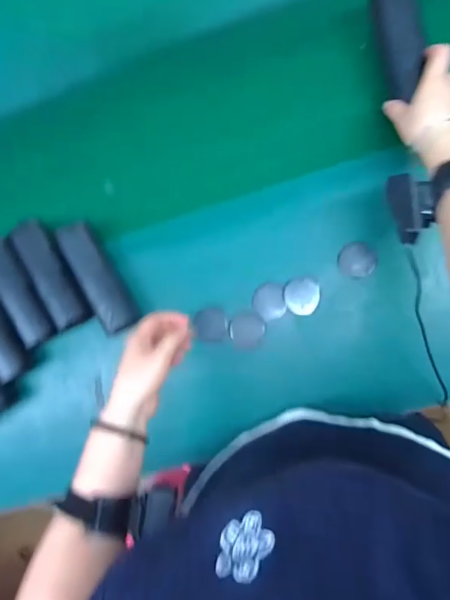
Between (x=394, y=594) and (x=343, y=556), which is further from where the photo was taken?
(x=343, y=556)

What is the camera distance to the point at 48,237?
62.8 cm

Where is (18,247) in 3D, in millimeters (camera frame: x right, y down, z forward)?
(-294, -75, 625)

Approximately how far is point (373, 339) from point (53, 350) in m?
0.460

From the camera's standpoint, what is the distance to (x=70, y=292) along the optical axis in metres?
0.625

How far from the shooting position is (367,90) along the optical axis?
0.605 m

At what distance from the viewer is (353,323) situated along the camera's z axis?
60.1cm

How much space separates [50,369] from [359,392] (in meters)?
0.450

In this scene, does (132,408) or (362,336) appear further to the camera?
(362,336)

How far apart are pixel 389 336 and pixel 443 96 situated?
0.300 meters

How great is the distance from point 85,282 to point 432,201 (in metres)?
0.438

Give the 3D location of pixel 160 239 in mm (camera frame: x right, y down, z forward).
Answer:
(-106, -99, 714)

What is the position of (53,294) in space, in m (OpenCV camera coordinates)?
(-0.240, -0.008, 0.614)

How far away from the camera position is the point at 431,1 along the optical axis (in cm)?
80.3

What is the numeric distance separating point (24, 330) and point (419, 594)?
1.833ft

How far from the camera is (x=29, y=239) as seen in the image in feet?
2.041

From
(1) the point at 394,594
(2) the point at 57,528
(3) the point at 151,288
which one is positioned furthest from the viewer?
(3) the point at 151,288

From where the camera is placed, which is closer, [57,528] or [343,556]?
[343,556]

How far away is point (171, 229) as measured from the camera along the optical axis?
2.365 feet

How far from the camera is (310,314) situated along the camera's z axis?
598 mm

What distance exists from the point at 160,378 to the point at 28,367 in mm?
293

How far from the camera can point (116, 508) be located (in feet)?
1.358

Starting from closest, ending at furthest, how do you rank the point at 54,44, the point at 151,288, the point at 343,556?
the point at 343,556
the point at 151,288
the point at 54,44
